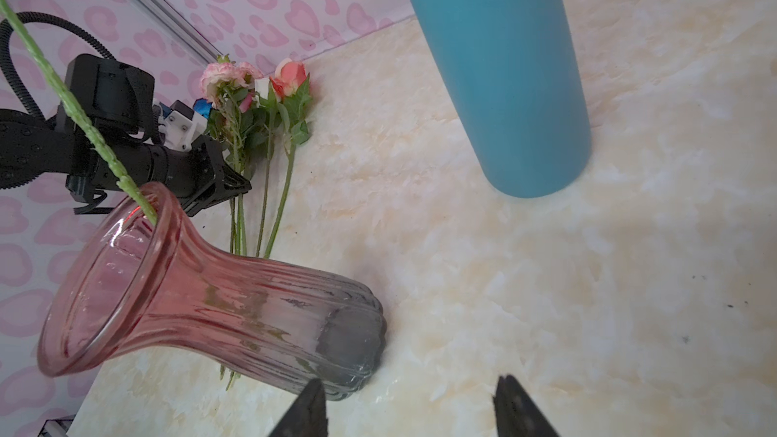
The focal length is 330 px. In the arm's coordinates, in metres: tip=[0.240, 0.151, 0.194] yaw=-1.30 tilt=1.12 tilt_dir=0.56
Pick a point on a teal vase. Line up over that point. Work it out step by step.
Teal vase: pixel (490, 66)
Spot straight below the gripper: (537, 417)
Error right in the picture ~ 0.038 m, after correcting for the viewing angle (in raw pixels, the point is left of the landing spot)
Error up in the picture ~ 0.162 m
Picture right, in the arm's axes = (cos(yaw), sin(yaw)) = (cos(-1.30), sin(-1.30)) = (0.267, -0.964)
Picture up, in the arm's axes = (-sin(yaw), cos(yaw)) = (0.964, 0.267)
Move = error right * picture right + error up * picture up = 0.038 * (0.267, -0.964) + 0.162 * (0.964, 0.267) = (0.166, 0.007) m
New position = tip + move = (0.240, 0.151) + (0.166, 0.007) = (0.406, 0.158) m
Length of the move = sqrt(0.166**2 + 0.007**2) = 0.166 m
Lined up before the move (within 0.02 m)? 0.166 >= 0.02, so no
